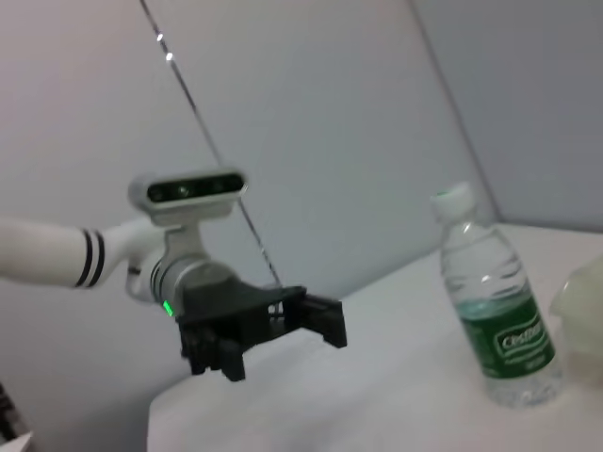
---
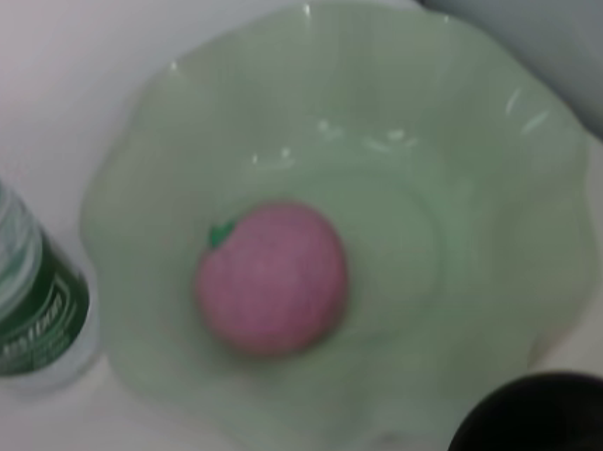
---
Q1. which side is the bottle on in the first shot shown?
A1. right

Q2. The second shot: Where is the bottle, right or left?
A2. left

